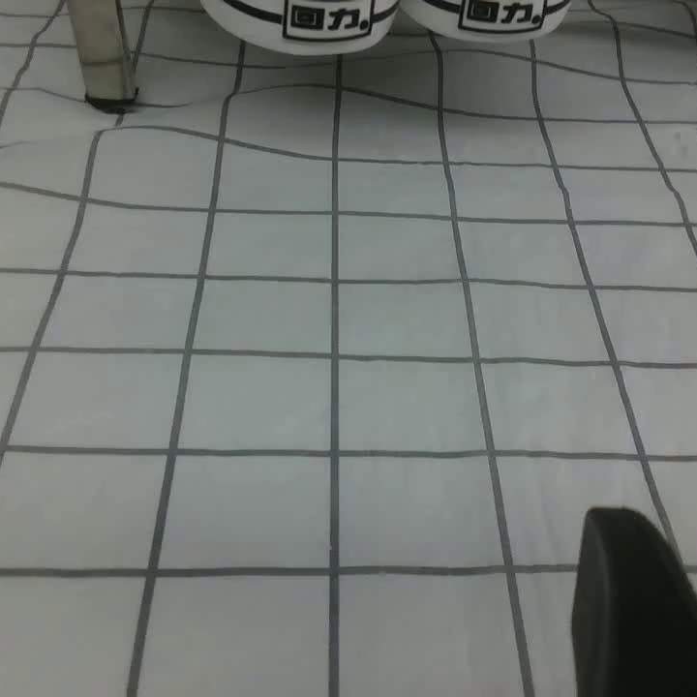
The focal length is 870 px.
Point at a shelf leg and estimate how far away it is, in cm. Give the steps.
Location: (103, 48)
Edges: (78, 59), (128, 49)
Span in pixels = √((128 − 78)² + (59 − 49)²) = 51 px
Actual span ≈ 2.1 cm
Distance from the camera = focal length × actual span / span in pixels = 870 × 2.1 / 51 = 35.8 cm
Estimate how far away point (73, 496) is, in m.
0.25
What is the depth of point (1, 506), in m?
0.24
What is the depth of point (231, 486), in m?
0.25
